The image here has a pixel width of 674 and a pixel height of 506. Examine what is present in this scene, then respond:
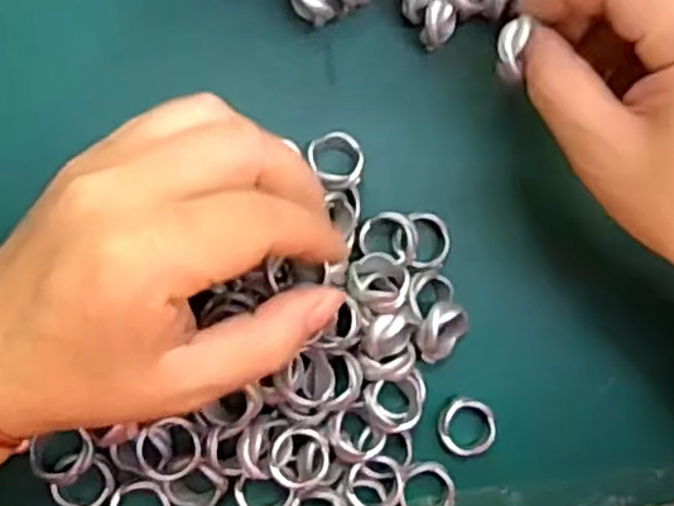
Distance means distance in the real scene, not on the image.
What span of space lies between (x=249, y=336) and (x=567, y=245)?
0.155m

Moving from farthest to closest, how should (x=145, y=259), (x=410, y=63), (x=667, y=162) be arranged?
(x=410, y=63) → (x=667, y=162) → (x=145, y=259)

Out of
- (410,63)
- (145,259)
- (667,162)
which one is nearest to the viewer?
(145,259)

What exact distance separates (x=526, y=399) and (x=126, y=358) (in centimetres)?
17.3

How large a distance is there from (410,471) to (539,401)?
0.062 m

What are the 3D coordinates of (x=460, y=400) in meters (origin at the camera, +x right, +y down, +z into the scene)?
(0.049, 0.058, 0.307)

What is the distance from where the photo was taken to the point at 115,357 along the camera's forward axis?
21.7 centimetres

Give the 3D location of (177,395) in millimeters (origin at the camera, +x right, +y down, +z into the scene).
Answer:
(-45, 41, 226)

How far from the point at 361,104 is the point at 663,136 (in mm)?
124

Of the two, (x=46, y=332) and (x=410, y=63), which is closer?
(x=46, y=332)

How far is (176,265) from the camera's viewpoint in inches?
8.17

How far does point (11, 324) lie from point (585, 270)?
220 mm

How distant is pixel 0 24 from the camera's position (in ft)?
0.965

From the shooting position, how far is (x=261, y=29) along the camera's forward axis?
301mm

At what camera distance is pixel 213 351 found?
229 mm

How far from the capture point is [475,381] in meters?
0.316

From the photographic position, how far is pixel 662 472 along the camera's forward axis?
0.322 metres

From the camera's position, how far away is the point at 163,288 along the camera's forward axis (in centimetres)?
20.7

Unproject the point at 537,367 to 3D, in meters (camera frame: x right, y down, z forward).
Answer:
(0.083, 0.048, 0.321)

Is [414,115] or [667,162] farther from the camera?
[414,115]

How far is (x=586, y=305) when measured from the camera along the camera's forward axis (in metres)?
0.324

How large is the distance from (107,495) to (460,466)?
0.445 ft

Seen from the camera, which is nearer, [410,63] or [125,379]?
[125,379]
